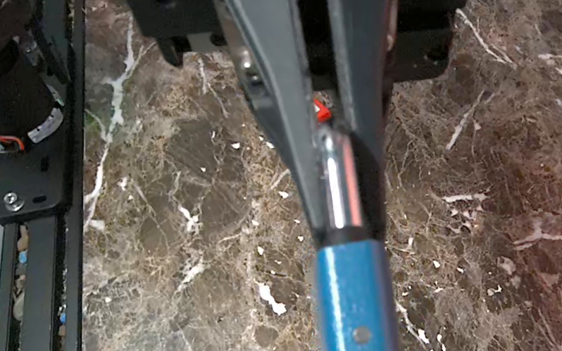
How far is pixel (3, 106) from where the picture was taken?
Its depth is about 0.457 meters.
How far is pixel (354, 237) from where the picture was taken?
Its depth is about 0.088 meters.
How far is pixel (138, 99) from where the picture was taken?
Its depth is about 0.521 meters.
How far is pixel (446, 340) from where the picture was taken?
Its depth is about 0.329 meters.
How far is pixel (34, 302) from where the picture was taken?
Its depth is about 0.404 meters.
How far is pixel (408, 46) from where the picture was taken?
Its depth is about 0.165 meters.
